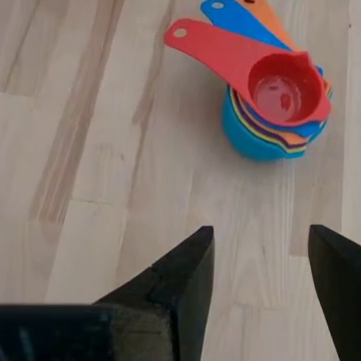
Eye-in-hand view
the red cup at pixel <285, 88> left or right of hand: right
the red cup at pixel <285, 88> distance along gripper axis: 17 cm
